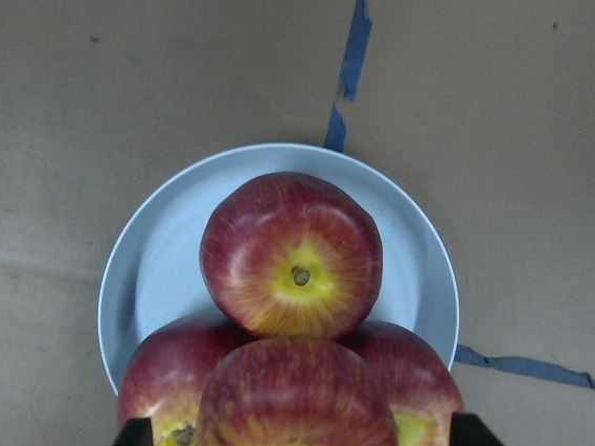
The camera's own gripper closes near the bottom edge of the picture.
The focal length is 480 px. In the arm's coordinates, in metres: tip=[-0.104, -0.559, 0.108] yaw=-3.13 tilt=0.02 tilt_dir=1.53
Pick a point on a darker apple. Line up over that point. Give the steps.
Darker apple: pixel (419, 387)
Where the gripper would land: (299, 429)
Offset right in the image ≈ 0.053 m
Offset up in the image ≈ -0.004 m
Image right, in the arm's axes = (cos(yaw), sin(yaw)) = (cos(-3.13), sin(-3.13)) = (-1.000, -0.012)
Image up, in the arm's axes = (-sin(yaw), cos(yaw)) = (0.012, -1.000)
Move = offset right × image right + offset up × image up = 0.053 × (-1.000, -0.012) + (-0.004) × (0.012, -1.000) = (-0.053, 0.003) m
Target = tip + move = (-0.104, -0.559) + (-0.053, 0.003) = (-0.157, -0.556) m
Length of the move = √((-0.053)² + 0.003²) = 0.053 m
Lined up already (within 0.02 m)? 0.053 ≥ 0.02, so no
